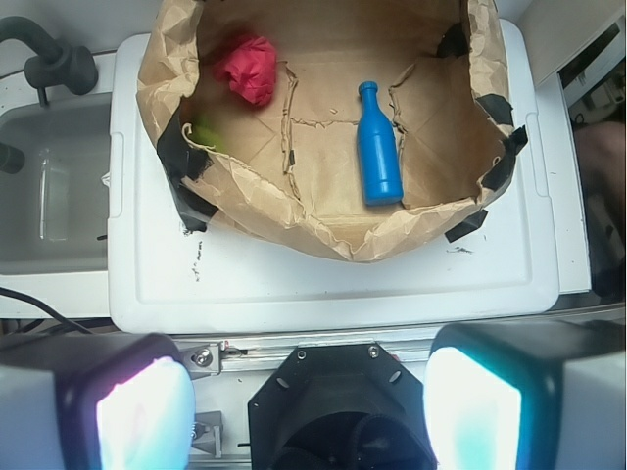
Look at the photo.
Q1. I'd like to know the width of the red paper ball at (246,67). Tell me briefly.
A1. Around 4.8cm across.

Q2. Which of the red paper ball at (246,67) or the brown paper basin at (324,230) is the shorter distance from the camera? Tell me briefly.
A2. The nearer one is the brown paper basin.

Q3. I'm wondering how far the brown paper basin at (324,230) is from the red paper ball at (246,67). Tell me briefly.
A3. Somewhere around 17.5cm.

